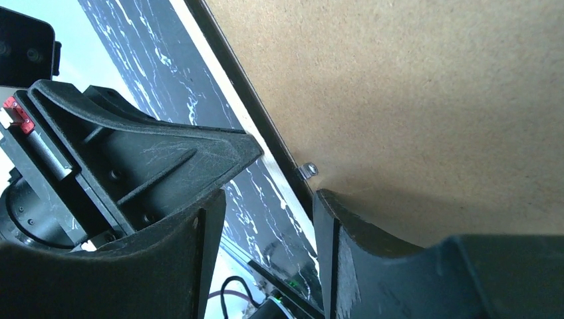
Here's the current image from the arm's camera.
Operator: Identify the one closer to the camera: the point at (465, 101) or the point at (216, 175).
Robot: point at (465, 101)
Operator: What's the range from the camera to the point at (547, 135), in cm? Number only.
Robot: 7.3
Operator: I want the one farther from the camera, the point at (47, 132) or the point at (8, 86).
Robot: point at (8, 86)
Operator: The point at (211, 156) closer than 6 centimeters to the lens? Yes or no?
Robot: no
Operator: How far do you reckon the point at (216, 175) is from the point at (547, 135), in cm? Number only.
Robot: 13.3
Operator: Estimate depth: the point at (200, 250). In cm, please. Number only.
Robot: 10.1
